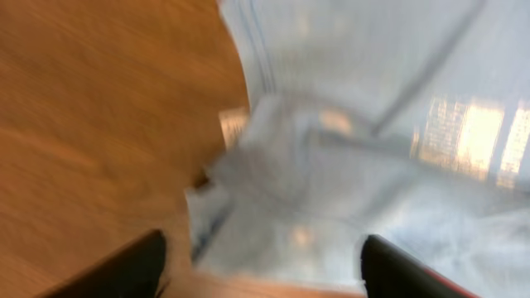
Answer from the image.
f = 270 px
The small white tag at (233, 117): still ahead of the fingertips after they advance 20 centimetres in the direction they face? Yes or no?
No.
